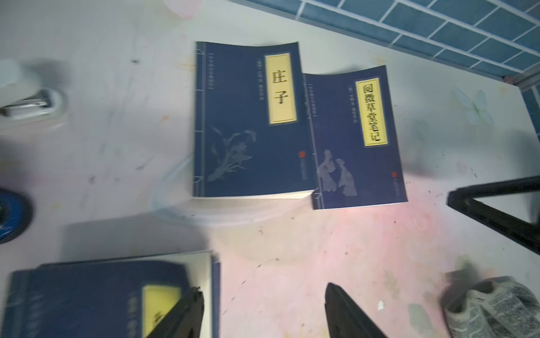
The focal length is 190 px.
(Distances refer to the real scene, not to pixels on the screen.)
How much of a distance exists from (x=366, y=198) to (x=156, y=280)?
0.244 m

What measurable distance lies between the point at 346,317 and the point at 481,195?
0.218m

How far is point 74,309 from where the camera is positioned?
0.398 feet

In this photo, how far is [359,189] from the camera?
0.251 m

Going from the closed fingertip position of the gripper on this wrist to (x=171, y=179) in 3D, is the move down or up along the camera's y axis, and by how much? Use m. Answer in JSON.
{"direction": "up", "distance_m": 0.051}

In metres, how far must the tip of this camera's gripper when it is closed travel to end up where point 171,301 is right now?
0.074

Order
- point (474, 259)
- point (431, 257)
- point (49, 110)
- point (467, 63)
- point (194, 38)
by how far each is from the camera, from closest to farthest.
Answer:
point (49, 110), point (194, 38), point (431, 257), point (474, 259), point (467, 63)

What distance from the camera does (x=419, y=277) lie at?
259 millimetres

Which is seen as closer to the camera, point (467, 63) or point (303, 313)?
point (303, 313)

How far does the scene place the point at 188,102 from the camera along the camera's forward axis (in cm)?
22.5

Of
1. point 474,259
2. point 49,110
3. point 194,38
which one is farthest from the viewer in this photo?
point 474,259

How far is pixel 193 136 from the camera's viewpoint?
0.714 ft

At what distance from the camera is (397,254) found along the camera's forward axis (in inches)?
10.12

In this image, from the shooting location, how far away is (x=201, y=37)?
9.83 inches

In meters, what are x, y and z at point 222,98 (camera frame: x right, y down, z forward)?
(-0.049, -0.091, 0.225)

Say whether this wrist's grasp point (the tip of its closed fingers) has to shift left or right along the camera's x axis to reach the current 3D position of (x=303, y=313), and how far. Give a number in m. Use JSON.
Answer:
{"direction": "right", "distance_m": 0.043}

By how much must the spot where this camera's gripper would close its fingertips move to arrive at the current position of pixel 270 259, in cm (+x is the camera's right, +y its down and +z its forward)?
(0.7, 3.2, 11.5)

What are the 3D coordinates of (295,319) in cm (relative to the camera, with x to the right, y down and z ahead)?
(3.3, 13.9, 20.3)

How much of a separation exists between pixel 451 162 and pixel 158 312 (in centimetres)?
46.2

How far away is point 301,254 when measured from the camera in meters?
0.221

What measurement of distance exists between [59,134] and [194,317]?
0.721 feet

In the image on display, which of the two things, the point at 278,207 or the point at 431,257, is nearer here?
the point at 278,207

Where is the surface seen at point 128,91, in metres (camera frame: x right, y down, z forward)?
(-0.150, -0.092, 0.210)

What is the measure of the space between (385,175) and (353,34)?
26.7 cm

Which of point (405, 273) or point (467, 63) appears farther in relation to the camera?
point (467, 63)

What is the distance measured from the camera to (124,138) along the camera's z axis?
0.648ft

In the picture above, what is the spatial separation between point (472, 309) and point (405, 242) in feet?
0.390
